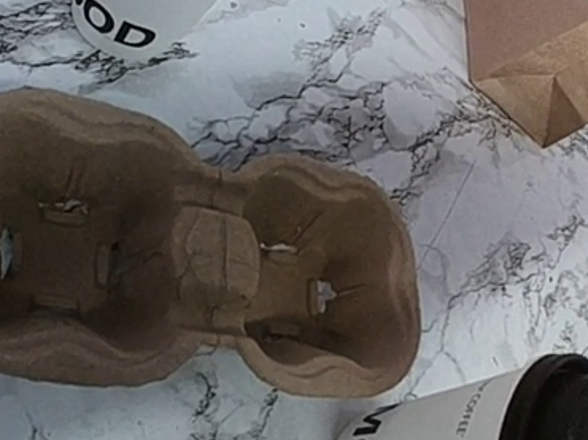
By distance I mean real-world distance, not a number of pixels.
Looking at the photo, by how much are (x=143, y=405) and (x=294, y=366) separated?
0.065 metres

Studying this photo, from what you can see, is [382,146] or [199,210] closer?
[199,210]

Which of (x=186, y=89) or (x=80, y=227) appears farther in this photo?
(x=186, y=89)

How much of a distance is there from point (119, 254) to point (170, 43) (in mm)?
114

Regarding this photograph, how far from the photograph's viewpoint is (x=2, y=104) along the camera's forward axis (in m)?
0.169

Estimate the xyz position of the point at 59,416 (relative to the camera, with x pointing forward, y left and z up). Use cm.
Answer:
(18.4, 9.0, -7.6)

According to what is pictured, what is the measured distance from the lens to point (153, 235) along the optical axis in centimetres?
20.3

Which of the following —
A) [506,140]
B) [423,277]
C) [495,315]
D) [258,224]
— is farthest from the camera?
[506,140]

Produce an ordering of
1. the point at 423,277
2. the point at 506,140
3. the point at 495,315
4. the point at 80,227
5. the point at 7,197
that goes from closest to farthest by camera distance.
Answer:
1. the point at 7,197
2. the point at 80,227
3. the point at 423,277
4. the point at 495,315
5. the point at 506,140

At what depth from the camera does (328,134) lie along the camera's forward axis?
32.2cm

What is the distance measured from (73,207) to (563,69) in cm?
42.6

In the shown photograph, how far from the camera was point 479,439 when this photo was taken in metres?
0.168

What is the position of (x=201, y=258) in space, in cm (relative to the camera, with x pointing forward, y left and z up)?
(19.2, 3.4, -1.4)

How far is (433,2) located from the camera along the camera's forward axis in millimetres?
475

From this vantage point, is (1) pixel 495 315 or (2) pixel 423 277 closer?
(2) pixel 423 277

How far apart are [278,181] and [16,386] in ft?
0.453

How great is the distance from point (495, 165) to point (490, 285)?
0.112m

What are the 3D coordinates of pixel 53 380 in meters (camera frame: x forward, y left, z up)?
(0.151, 0.075, -0.050)

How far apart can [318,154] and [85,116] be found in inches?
6.07

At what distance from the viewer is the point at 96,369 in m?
0.158

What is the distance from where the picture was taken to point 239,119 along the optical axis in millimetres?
287

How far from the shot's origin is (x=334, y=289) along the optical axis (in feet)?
0.878

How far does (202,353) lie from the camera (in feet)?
0.750
